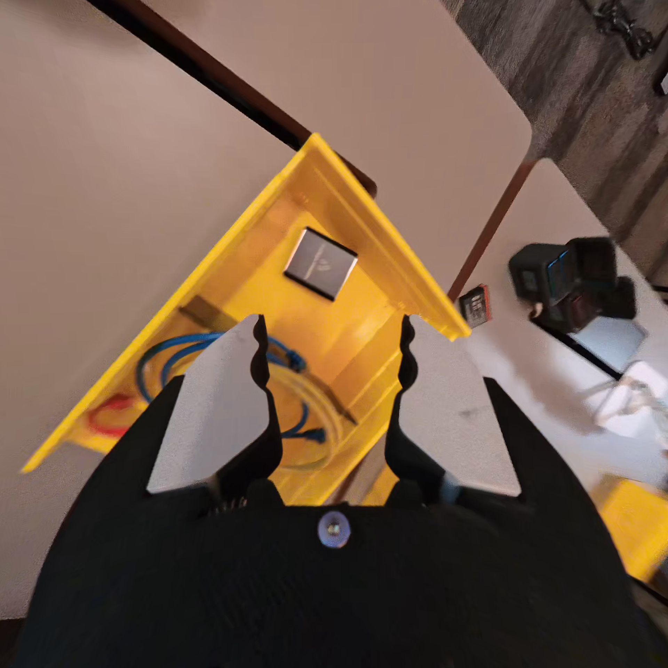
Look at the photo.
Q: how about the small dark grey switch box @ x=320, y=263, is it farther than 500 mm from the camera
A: No
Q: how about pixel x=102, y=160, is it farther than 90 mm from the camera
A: Yes
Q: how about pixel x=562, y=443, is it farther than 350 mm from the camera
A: Yes
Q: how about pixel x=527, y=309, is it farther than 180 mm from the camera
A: Yes
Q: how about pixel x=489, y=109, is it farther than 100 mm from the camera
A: Yes
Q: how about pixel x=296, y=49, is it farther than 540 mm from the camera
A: No
